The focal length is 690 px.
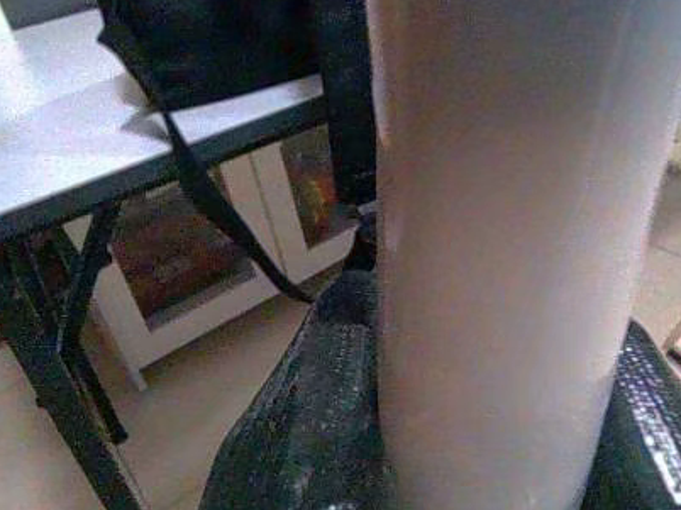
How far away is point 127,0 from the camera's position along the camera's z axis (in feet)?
1.475

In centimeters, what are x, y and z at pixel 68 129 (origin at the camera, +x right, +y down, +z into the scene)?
(-19.7, -9.2, 52.0)

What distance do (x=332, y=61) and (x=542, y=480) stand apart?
1.165 ft

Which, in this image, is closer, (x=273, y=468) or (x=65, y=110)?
(x=273, y=468)

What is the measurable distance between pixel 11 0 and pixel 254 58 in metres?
0.645

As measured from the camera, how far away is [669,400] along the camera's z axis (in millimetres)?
61

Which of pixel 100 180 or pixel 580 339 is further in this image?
pixel 100 180

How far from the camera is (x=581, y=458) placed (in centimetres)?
6.0

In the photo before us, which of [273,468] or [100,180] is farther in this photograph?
[100,180]

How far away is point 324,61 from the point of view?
390mm

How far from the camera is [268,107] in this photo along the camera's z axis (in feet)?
1.519

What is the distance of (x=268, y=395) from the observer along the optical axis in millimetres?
67

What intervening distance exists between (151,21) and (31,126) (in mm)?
158

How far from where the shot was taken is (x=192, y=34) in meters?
0.462

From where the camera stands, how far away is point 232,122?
0.452 m

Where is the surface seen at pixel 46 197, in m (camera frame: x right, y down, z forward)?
(-0.174, -0.034, 0.426)

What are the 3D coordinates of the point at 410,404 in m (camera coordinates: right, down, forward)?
(0.006, 0.013, 0.061)

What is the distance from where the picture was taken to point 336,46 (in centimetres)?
38.6

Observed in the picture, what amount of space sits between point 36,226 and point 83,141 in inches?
3.42

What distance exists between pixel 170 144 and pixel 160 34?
0.268 ft
